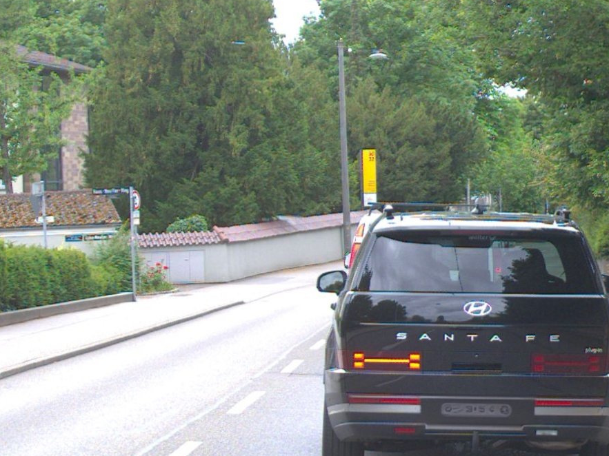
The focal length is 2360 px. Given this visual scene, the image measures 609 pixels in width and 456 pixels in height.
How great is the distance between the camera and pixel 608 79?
3761 centimetres

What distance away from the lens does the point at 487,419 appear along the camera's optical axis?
13.7m

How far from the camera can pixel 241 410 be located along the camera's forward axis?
831 inches

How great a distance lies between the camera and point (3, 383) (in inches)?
1102

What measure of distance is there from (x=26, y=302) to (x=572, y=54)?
17.9m

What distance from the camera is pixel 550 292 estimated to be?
13.8 m

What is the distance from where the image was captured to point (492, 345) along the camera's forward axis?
13666mm

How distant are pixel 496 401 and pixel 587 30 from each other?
19.9m

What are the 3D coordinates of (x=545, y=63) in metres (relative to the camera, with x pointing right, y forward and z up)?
(3.73, 36.44, 2.54)

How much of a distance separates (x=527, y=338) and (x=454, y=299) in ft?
1.58

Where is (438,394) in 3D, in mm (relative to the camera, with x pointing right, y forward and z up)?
(776, 13675, -959)

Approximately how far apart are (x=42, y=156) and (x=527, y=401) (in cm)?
6761

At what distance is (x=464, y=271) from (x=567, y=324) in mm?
2060

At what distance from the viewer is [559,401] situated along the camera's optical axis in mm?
13653

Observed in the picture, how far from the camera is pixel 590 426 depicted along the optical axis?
1375cm

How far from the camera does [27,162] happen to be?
79.7 meters

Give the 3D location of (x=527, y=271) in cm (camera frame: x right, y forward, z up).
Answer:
(149, 1579, -29)
